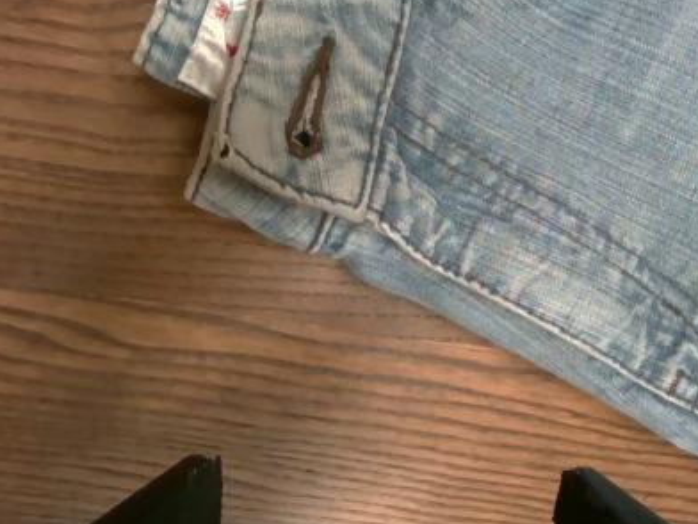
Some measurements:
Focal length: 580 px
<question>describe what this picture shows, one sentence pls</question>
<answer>A faded blue denim garment lies on a brown wooden surface, with two dark gripper tips at the bottom edge of the view.</answer>
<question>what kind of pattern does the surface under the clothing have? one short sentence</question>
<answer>It has a streaky wood grain with darker brown lines.</answer>
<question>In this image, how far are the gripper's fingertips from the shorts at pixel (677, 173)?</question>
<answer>Approximately 5.3 inches.</answer>
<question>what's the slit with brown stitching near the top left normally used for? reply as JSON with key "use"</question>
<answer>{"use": "passing a button through to fasten the garment"}</answer>
